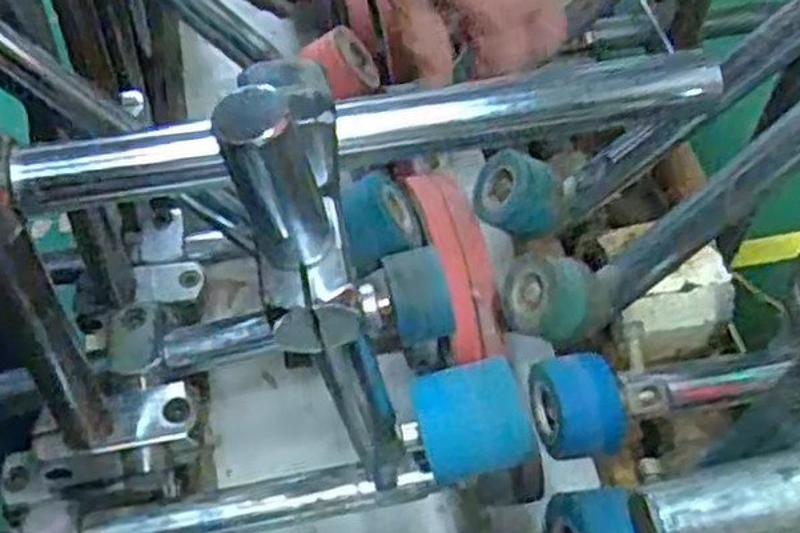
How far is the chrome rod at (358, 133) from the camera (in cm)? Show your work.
Opposite edges: (11, 179), (723, 78)
Physical size ≈ 25.9 cm
Size in pixels = √((723 - 11)² + (179 - 78)²) = 719 px
Focal length ≈ 930 px
Distance = focal length × physical size / size in pixels = 930 × 25.9 / 719 = 33.5 cm
